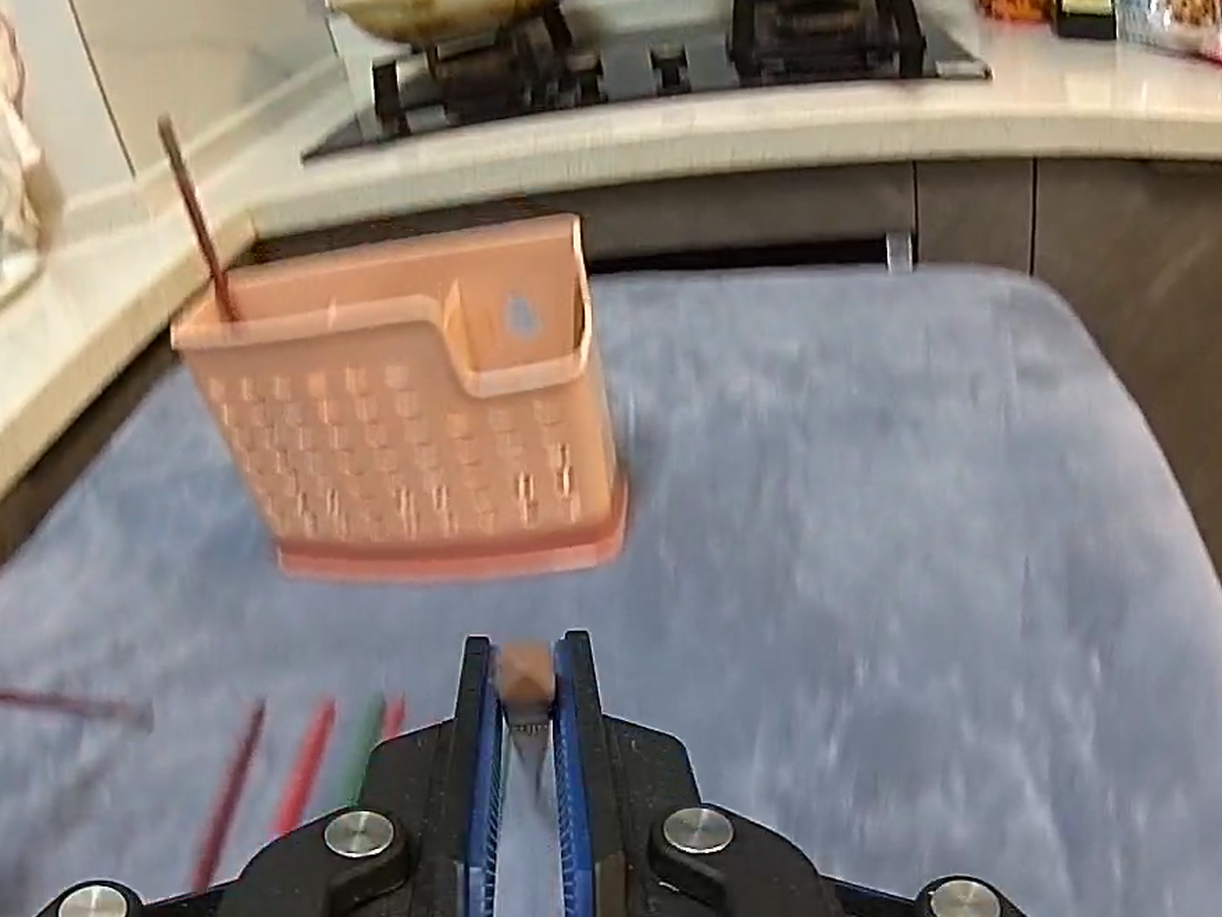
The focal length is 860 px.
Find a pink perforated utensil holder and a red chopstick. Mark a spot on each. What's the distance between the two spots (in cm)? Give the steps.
Pink perforated utensil holder: at (413, 413), depth ≈ 36.5 cm
Red chopstick: at (235, 777), depth ≈ 34.5 cm
Difference in the image plane ≈ 17.8 cm
Depth difference = 36.5 - 34.5 = 2.0 cm
Total distance = √(difference in the image plane² + depth difference²) = √(17.8² + 2.0²) = 17.9 cm
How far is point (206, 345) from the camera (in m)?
0.361
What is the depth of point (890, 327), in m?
0.513
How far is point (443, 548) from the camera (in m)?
0.415
